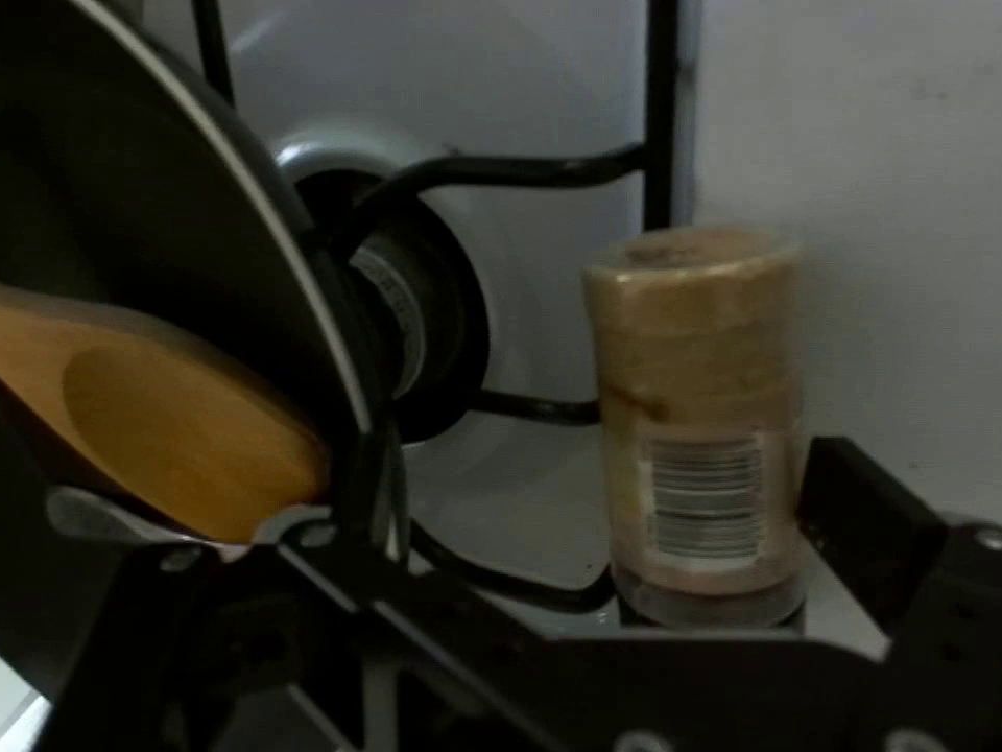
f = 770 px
the barcode label at column 707, row 499 width estimate - 0.023 meters.
nearest to cam (the wooden spoon at column 191, row 427|the barcode label at column 707, row 499) - The barcode label.
depth order the metal spoon at column 97, row 517 vs the black frying pan at column 34, row 198 - farther - The metal spoon.
